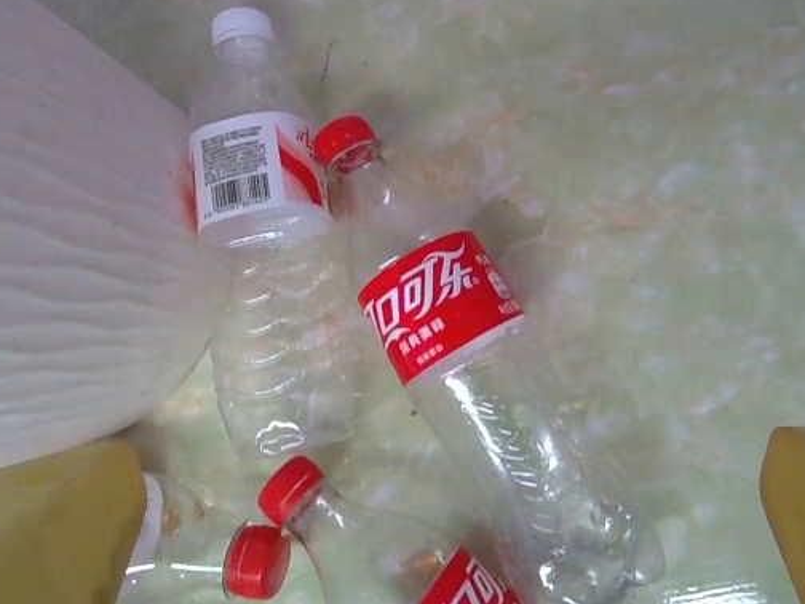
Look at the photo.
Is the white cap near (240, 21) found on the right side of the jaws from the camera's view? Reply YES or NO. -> NO
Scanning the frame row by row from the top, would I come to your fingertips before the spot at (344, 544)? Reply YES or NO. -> YES.
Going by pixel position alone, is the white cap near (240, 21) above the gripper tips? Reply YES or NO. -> YES.
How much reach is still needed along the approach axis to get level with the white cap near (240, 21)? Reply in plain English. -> The approach depth from the fingertips to the white cap near (240, 21) is about 27.1 centimeters.
